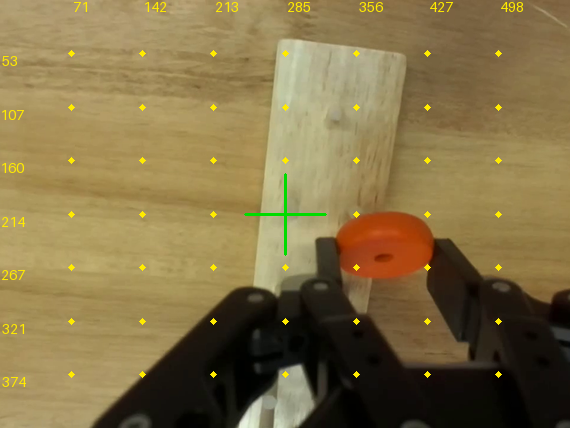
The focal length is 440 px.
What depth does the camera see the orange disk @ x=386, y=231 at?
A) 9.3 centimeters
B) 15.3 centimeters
B) 15.3 centimeters
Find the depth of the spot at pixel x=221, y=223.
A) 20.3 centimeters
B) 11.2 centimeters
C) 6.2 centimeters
A) 20.3 centimeters
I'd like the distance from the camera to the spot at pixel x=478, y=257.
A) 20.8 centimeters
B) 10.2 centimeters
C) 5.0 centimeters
A) 20.8 centimeters
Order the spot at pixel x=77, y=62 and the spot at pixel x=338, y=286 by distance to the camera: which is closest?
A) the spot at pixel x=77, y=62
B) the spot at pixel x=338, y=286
B) the spot at pixel x=338, y=286
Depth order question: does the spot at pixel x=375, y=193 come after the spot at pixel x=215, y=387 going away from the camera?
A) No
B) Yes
B) Yes
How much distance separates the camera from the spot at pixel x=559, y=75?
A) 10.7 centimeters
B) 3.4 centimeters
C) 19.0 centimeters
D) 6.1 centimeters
C) 19.0 centimeters
